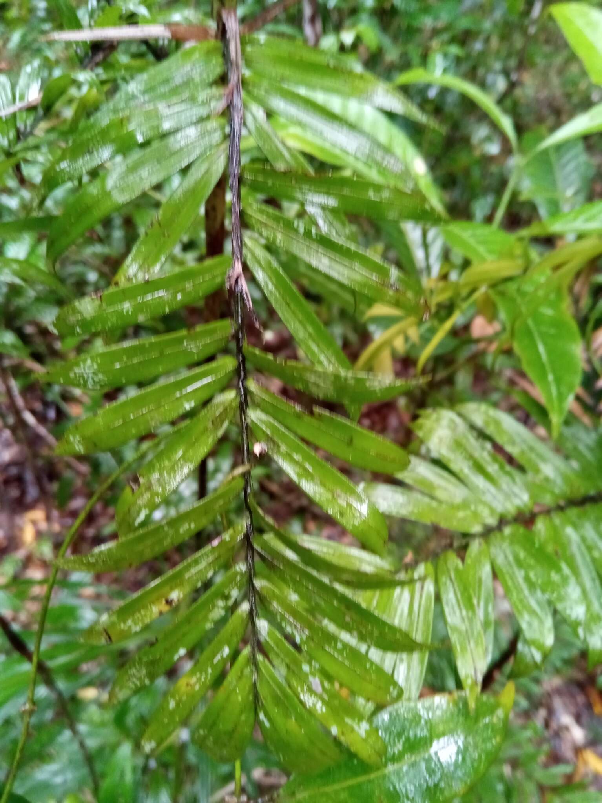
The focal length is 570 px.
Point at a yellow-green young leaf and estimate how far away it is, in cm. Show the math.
Location: (156, 535)
Opposite edges: (62, 567), (241, 490)
Size in pixels = sqrt((241 - 62)^2 + (567 - 490)^2) = 195 px
True size: about 10.1 cm
Distance = focal length * true size / size in pixels = 570 * 10.1 / 195 = 29.5 cm
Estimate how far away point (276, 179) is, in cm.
30.9
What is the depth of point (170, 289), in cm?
29.2
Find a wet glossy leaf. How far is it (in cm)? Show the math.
Location: (140, 357)
Opposite edges: (45, 381), (230, 335)
Size in pixels = sqrt((230 - 45)^2 + (381 - 335)^2) = 191 px
True size: about 9.7 cm
Distance = focal length * true size / size in pixels = 570 * 9.7 / 191 = 28.9 cm
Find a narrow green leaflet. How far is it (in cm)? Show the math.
Location: (339, 193)
Opposite edges: (243, 176), (437, 214)
Size in pixels = sqrt((437 - 243)^2 + (214 - 176)^2) = 198 px
True size: about 10.7 cm
Distance = focal length * true size / size in pixels = 570 * 10.7 / 198 = 30.8 cm
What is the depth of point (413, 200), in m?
0.300
